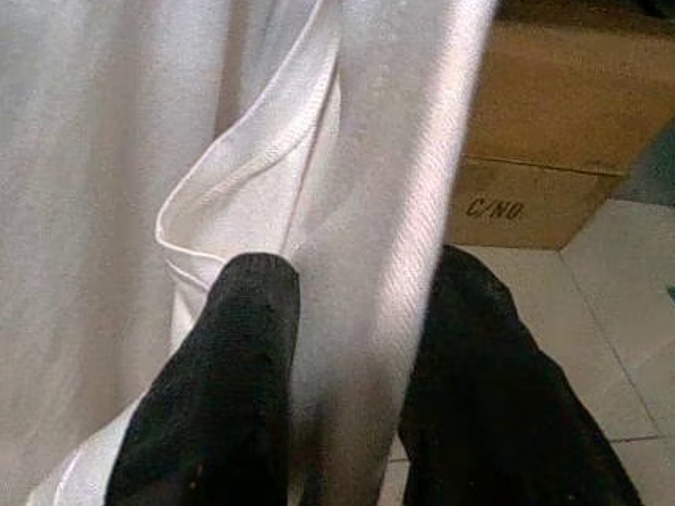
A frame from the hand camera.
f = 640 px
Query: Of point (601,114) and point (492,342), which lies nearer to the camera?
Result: point (492,342)
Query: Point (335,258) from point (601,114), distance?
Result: 934 millimetres
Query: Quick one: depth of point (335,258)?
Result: 83 millimetres
